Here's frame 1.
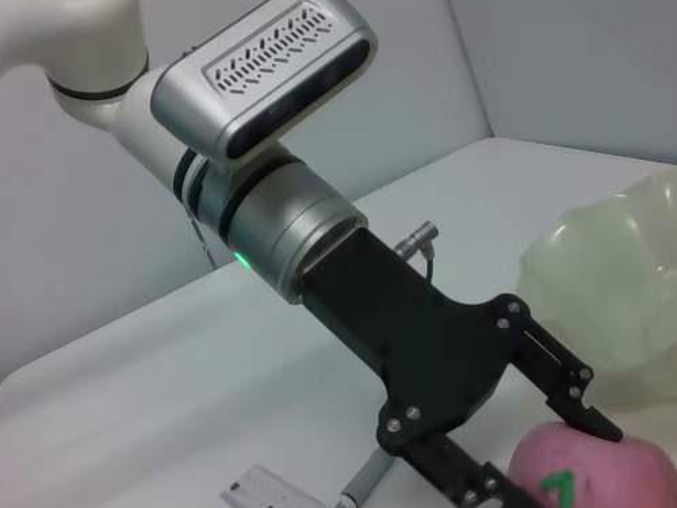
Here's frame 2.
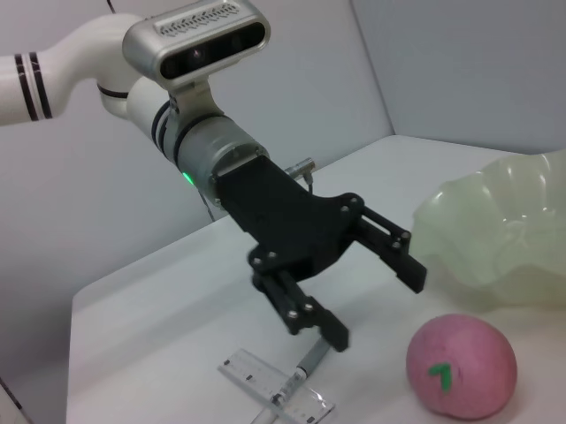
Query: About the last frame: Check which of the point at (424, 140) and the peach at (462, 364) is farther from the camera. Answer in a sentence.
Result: When the point at (424, 140) and the peach at (462, 364) are compared by camera distance, the farther is the point at (424, 140).
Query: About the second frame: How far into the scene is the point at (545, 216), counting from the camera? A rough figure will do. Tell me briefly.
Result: The depth of the point at (545, 216) is 51 cm.
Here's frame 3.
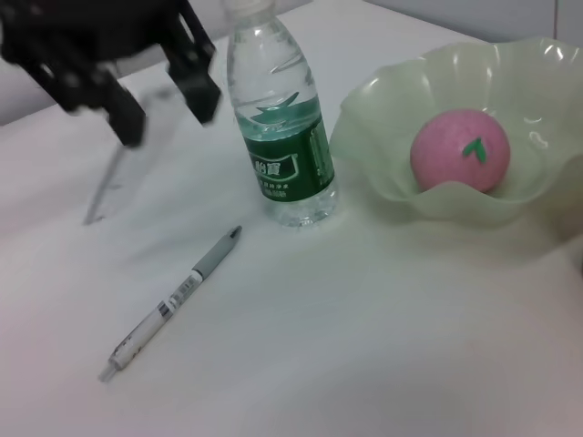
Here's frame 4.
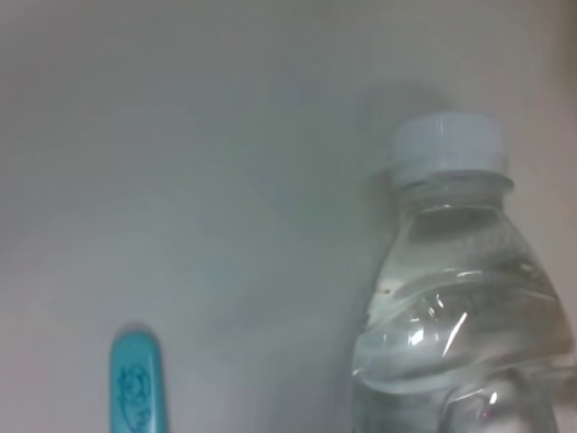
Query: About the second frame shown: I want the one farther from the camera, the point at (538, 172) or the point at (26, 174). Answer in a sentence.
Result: In terms of distance to the camera, between the point at (538, 172) and the point at (26, 174) the larger belongs to the point at (26, 174).
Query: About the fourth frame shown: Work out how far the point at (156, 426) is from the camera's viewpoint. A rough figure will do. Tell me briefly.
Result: The depth of the point at (156, 426) is 19 cm.
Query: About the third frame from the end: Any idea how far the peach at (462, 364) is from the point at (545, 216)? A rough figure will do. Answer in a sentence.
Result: As the crow flies, the peach at (462, 364) to the point at (545, 216) is 25 cm.
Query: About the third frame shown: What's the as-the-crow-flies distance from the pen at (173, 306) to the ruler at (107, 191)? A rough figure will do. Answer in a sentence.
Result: The straight-line distance between the pen at (173, 306) and the ruler at (107, 191) is 21 cm.
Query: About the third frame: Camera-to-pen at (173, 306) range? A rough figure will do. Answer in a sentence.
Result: The pen at (173, 306) has a depth from the camera of 38 cm.
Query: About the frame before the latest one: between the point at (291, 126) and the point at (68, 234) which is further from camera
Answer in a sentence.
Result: Of the point at (291, 126) and the point at (68, 234), the one farther from the camera is the point at (68, 234).
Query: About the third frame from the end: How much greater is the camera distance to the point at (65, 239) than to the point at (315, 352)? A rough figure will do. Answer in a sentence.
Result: Depth-wise, the point at (65, 239) exceeds the point at (315, 352) by 38 cm.
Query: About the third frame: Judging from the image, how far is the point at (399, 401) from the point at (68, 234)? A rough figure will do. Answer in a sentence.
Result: The Euclidean distance from the point at (399, 401) to the point at (68, 234) measures 34 cm.
